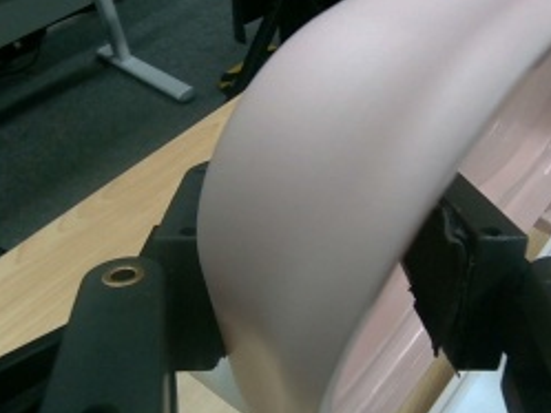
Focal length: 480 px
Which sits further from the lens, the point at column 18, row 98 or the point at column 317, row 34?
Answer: The point at column 18, row 98.
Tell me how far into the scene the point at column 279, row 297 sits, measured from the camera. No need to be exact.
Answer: 72 millimeters.
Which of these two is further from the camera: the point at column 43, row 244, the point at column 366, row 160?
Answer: The point at column 43, row 244.
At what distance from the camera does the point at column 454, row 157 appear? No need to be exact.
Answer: 62 millimeters.
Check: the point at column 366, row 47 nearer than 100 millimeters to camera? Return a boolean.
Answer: True
